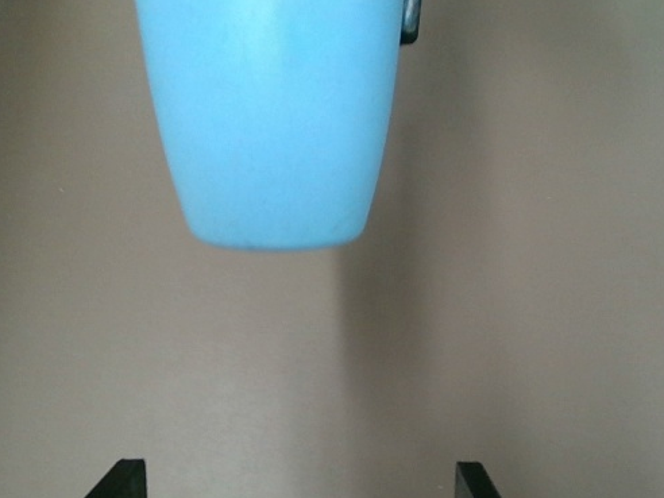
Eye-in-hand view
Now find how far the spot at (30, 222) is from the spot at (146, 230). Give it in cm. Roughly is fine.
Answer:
11
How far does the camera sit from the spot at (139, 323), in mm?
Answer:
458
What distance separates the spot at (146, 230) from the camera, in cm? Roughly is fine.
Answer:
49
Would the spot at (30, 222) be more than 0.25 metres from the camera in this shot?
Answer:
yes
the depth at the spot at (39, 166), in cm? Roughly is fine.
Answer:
51
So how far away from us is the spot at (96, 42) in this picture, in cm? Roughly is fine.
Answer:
57
